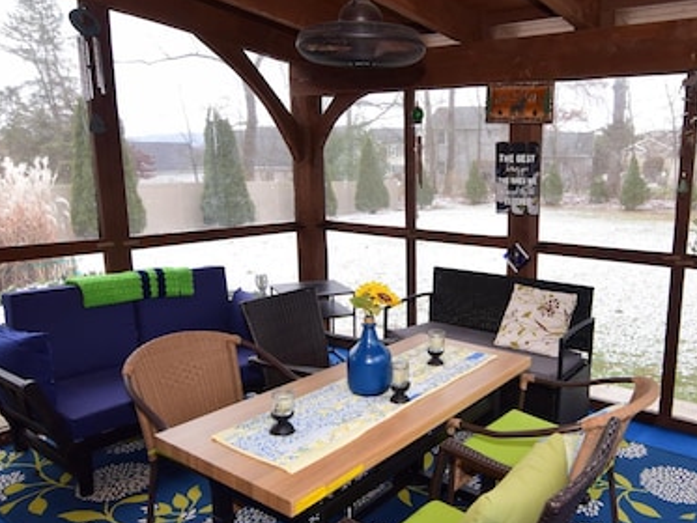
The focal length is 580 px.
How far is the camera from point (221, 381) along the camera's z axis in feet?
9.30

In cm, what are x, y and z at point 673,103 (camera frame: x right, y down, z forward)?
(197, -96, 326)

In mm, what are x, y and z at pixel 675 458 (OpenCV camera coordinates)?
(1906, 1152, 3097)

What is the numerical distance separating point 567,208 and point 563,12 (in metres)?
1.26

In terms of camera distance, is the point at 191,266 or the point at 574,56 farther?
the point at 191,266

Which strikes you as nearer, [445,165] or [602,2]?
[602,2]

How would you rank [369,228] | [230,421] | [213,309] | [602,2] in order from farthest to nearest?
[369,228] > [213,309] > [602,2] > [230,421]

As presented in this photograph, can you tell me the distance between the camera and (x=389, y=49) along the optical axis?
2162mm

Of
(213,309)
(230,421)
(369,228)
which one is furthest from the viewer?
(369,228)

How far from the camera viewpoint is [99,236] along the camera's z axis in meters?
4.04

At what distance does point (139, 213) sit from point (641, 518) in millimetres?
3605

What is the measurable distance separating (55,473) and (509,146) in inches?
131

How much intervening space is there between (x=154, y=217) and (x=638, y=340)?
135 inches

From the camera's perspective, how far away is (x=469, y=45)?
157 inches

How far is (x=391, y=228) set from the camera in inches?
190

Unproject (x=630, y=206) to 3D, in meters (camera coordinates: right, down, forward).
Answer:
(1.83, -0.36, 3.52)

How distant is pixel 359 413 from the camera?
2173 mm

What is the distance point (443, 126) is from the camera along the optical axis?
14.4 ft

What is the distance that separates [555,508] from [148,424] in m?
1.80

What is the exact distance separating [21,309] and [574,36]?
356 centimetres

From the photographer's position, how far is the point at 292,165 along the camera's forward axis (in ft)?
17.2

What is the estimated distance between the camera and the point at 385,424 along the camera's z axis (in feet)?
6.79

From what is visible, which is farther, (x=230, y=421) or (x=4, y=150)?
(x=4, y=150)
